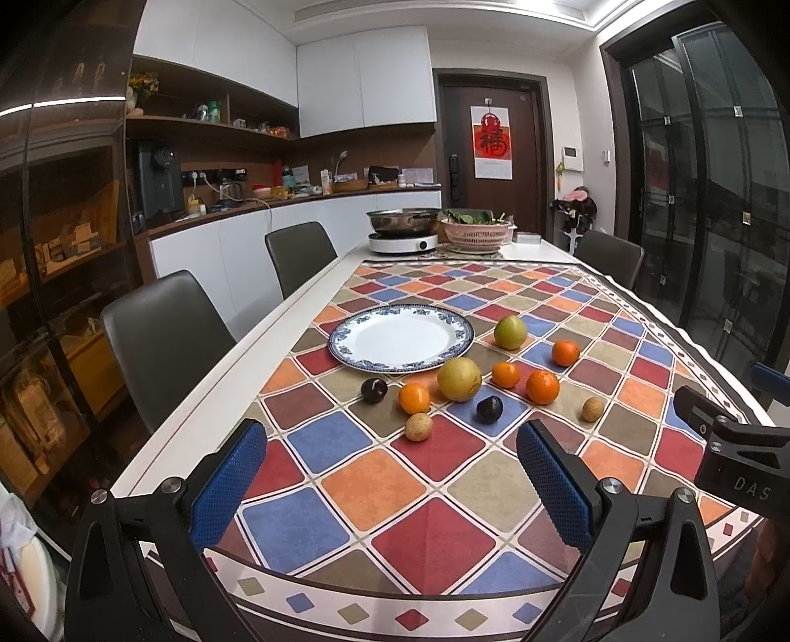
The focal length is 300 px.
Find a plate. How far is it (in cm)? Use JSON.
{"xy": [401, 337], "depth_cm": 46.9}
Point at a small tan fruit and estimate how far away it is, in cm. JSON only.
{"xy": [420, 424], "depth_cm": 27.0}
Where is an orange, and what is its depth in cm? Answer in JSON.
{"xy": [541, 388], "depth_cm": 29.5}
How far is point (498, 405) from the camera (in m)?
0.28
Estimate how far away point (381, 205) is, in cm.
204.5
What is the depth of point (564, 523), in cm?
6.4
